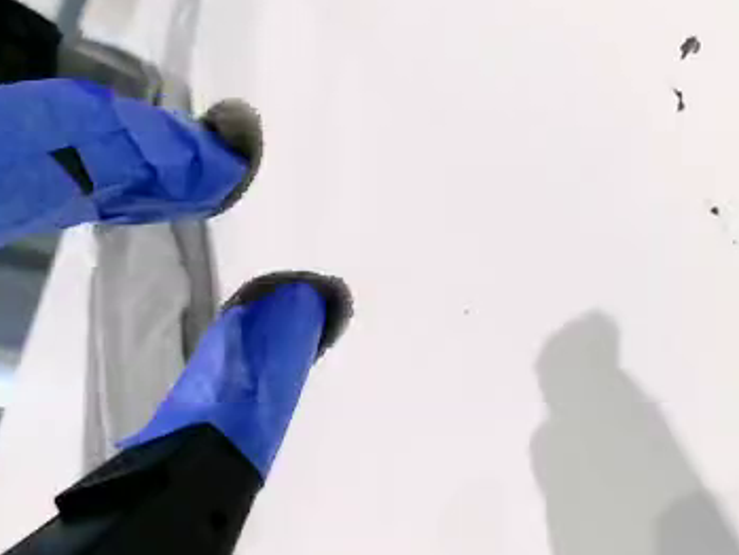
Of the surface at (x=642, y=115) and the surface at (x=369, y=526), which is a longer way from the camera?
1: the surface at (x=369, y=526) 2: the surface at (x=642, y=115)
1
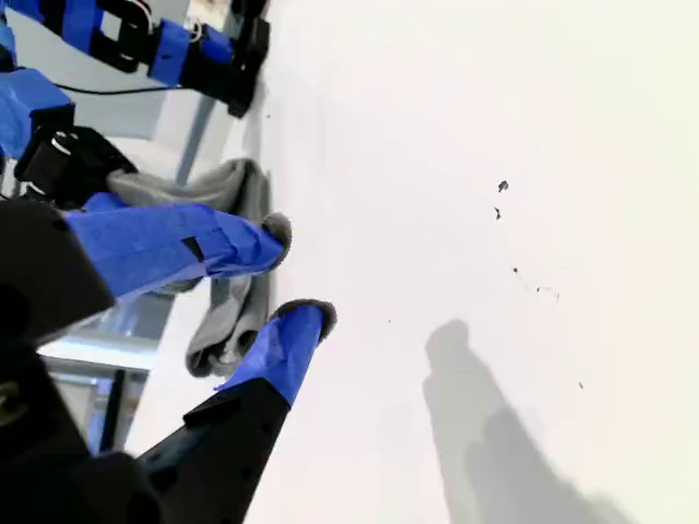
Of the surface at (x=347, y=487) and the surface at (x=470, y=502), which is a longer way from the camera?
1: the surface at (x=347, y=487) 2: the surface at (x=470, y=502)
1
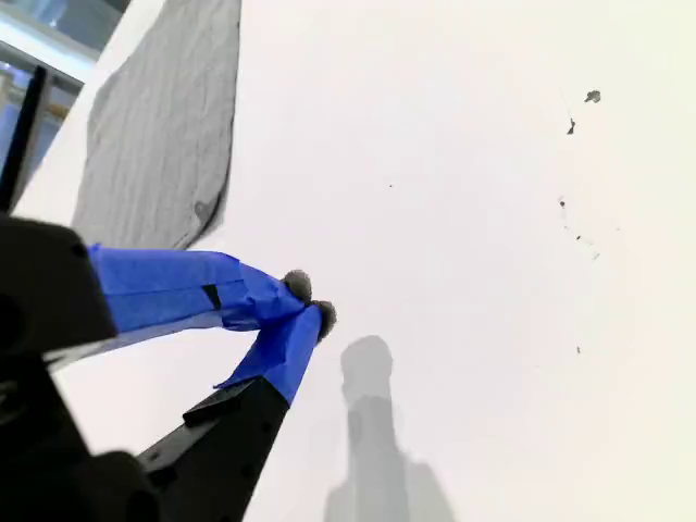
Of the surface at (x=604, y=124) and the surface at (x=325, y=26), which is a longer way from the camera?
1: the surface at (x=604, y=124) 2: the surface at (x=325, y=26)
2
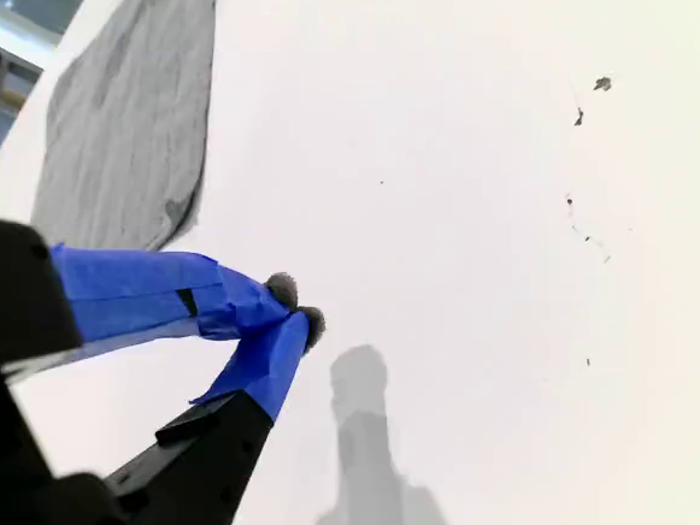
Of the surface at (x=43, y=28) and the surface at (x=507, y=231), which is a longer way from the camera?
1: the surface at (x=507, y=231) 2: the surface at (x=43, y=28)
2
